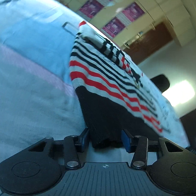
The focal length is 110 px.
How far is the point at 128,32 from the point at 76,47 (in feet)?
9.564

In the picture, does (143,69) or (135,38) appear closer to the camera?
(135,38)

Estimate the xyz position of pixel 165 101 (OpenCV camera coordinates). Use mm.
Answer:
(703, 24, 1021)

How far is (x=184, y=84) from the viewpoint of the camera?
238.8 centimetres

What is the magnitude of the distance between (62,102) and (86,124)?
0.047m

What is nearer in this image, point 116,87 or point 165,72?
point 116,87

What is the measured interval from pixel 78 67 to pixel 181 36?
158.19 inches

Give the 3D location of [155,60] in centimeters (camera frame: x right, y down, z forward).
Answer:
(202.6, -137.5, 350.0)

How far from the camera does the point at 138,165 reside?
54 mm

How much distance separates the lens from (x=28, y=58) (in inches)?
5.73

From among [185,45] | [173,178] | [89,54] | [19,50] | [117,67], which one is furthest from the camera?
[185,45]

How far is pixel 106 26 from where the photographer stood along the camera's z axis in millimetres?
2373

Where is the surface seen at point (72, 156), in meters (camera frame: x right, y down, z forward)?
(-0.018, 0.039, 0.068)

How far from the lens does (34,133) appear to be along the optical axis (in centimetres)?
10.5

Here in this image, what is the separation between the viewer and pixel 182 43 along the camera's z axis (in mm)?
2664

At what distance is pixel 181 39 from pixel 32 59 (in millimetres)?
4152

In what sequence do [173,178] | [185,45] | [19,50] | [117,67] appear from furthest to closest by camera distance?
[185,45] > [117,67] > [19,50] > [173,178]

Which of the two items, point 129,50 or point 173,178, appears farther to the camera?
point 129,50

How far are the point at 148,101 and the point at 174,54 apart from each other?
3.691 meters

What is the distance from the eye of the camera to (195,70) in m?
2.201

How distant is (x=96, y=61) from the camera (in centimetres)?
30.9

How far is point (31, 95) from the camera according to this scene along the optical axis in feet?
0.405

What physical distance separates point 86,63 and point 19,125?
20.8 cm
